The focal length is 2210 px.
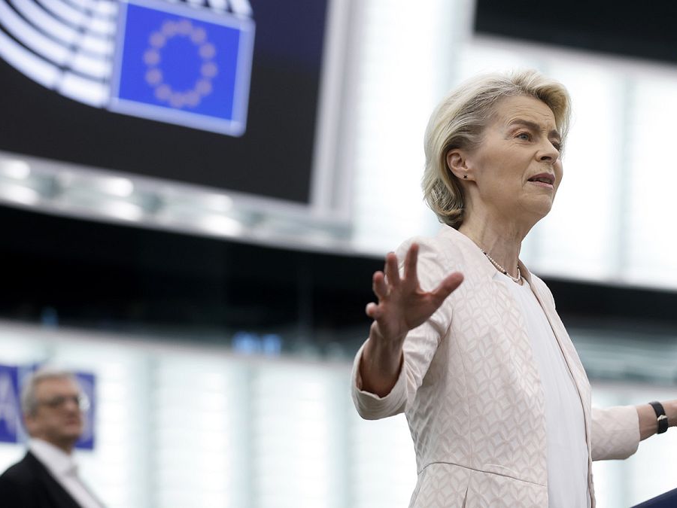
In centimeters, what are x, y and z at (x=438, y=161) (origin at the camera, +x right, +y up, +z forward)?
(16, 15, 356)

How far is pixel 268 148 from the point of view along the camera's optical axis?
10.9 m

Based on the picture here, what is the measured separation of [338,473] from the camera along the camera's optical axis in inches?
451

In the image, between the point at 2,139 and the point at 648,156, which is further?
the point at 648,156

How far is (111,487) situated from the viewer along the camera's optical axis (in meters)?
10.3

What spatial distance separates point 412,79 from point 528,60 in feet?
2.69

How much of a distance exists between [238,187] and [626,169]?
3.69 m

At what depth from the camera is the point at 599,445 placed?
3750 millimetres

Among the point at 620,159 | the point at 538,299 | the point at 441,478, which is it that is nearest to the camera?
the point at 441,478

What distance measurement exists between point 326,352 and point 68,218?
190cm

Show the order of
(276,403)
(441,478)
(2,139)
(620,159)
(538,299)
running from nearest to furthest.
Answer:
1. (441,478)
2. (538,299)
3. (2,139)
4. (276,403)
5. (620,159)

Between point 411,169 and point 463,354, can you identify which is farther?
point 411,169

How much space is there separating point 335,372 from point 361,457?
1.53 feet

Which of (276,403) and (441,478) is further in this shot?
(276,403)

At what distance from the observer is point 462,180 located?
3545mm

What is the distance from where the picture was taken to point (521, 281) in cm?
360

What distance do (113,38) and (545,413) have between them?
729 centimetres

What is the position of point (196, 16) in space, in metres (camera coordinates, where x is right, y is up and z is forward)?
(-0.68, 1.14, 10.56)

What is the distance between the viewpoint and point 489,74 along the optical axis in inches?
142

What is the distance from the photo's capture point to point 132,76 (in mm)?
10301

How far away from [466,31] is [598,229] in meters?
1.59

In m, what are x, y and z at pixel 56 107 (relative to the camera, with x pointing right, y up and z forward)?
(-1.26, 0.66, 9.88)

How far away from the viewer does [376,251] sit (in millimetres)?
12352
